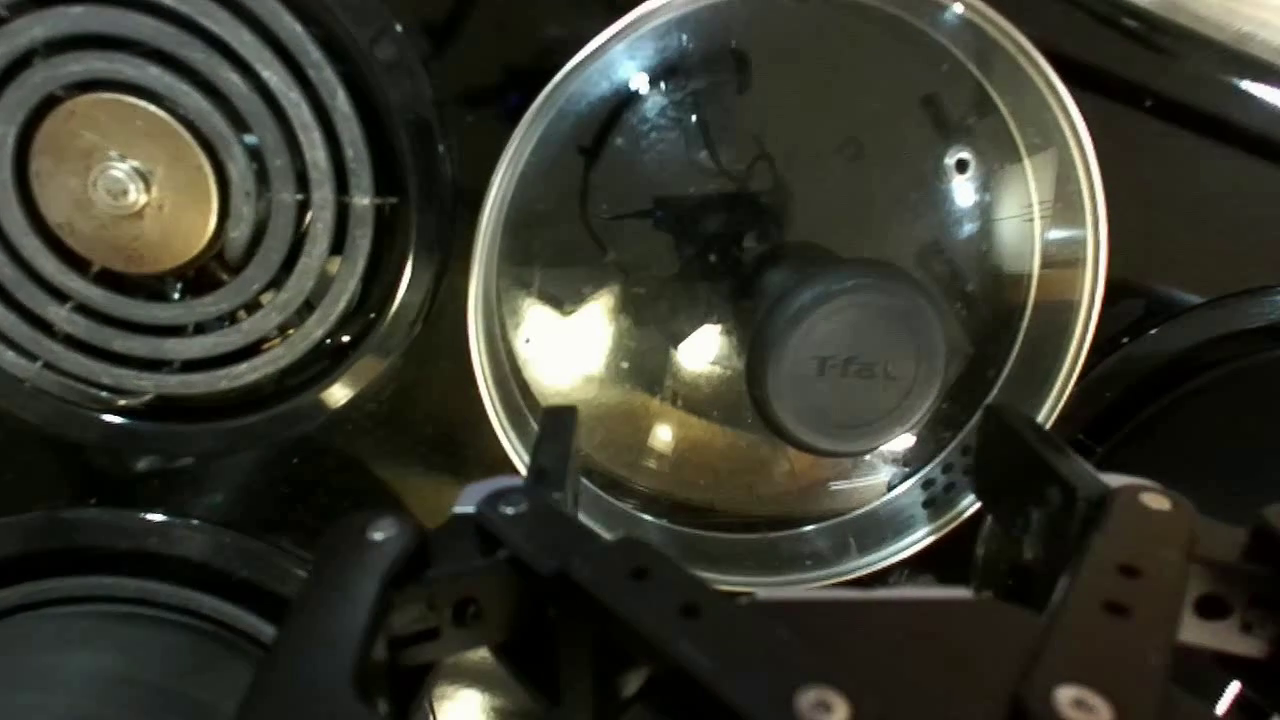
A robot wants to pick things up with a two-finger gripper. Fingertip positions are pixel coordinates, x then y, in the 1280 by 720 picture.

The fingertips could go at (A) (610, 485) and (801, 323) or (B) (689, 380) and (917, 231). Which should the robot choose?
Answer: B

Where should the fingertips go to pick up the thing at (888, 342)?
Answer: [[724, 422], [912, 234]]

